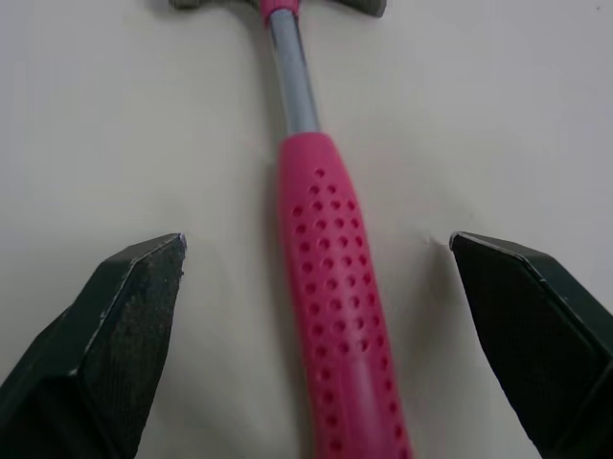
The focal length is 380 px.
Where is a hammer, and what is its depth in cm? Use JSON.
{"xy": [356, 410], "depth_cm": 7.7}
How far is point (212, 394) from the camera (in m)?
0.087
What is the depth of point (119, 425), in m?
0.061
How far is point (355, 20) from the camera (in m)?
0.128
